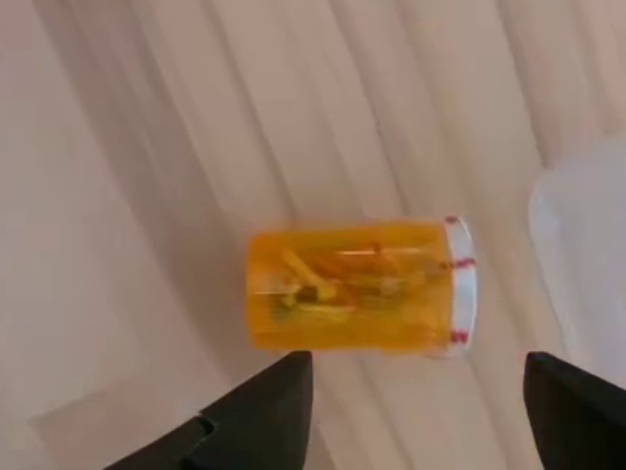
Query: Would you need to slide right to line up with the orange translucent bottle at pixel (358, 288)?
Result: No
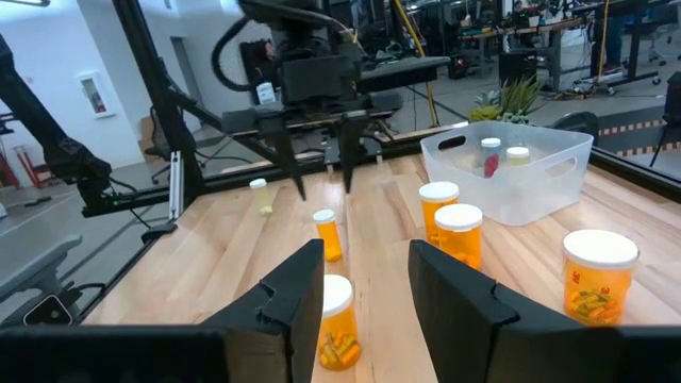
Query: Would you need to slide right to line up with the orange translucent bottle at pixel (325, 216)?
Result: No
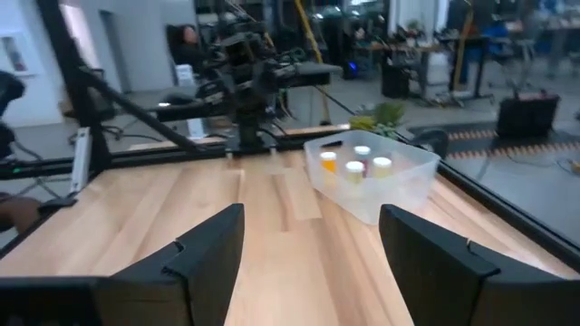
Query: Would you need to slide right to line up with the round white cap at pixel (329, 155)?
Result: Yes
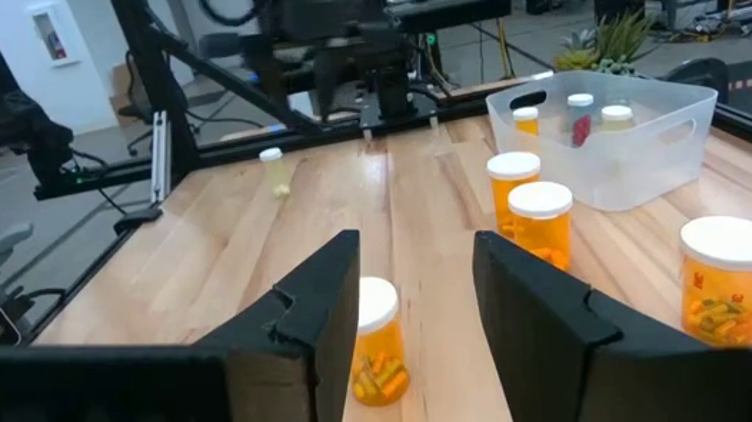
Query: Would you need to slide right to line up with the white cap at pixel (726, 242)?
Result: Yes
